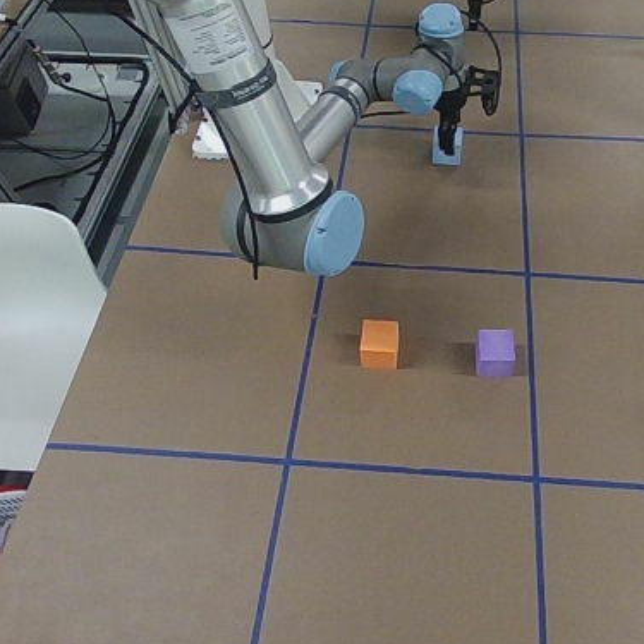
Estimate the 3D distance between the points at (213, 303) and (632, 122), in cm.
102.7
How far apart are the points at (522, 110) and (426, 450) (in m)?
0.86
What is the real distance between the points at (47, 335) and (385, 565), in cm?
116.1
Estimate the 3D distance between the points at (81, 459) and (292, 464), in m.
0.34
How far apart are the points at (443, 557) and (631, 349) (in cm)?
49.8
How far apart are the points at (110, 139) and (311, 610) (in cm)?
211.3
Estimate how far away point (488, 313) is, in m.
1.18
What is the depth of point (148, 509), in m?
0.98
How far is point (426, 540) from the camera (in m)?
0.95
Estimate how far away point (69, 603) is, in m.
0.91
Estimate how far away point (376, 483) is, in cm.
100.1
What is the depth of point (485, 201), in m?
1.34
